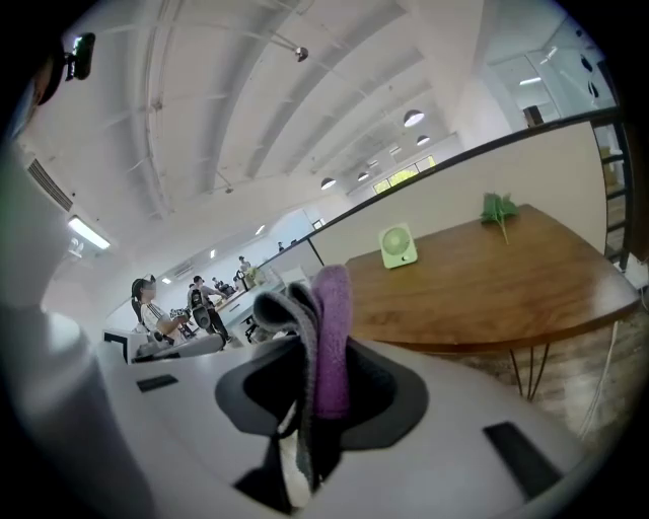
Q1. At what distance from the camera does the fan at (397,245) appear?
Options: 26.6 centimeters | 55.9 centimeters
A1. 55.9 centimeters

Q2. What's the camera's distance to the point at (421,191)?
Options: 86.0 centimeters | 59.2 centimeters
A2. 59.2 centimeters

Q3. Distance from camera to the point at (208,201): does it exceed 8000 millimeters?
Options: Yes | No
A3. No

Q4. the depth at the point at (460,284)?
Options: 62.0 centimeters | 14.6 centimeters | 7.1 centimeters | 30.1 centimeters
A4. 30.1 centimeters

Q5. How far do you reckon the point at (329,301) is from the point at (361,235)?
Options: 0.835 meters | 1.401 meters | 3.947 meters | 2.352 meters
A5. 0.835 meters

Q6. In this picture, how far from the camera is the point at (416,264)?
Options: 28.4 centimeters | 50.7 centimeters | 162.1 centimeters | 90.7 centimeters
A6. 50.7 centimeters

